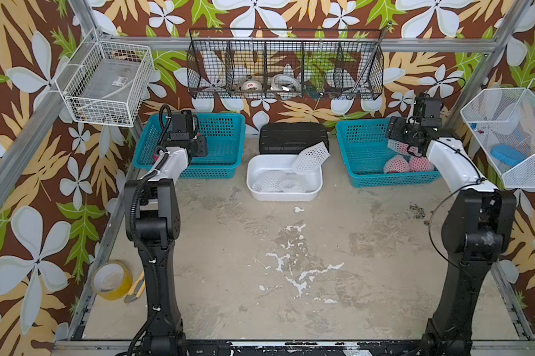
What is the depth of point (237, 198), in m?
1.054
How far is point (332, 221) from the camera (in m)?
1.007
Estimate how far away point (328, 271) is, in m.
0.901
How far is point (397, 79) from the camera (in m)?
1.069
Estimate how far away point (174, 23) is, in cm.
91.6
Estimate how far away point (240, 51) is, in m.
0.952
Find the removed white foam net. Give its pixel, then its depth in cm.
(272, 182), 101.0 cm
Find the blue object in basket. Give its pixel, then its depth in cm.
(502, 153), 80.7 cm
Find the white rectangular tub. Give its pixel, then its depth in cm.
(275, 181), 101.4 cm
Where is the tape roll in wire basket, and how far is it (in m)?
(250, 84), 0.981 m
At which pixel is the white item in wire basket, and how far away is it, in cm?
(281, 82), 101.0 cm
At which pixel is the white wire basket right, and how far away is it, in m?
(530, 139), 0.836 m
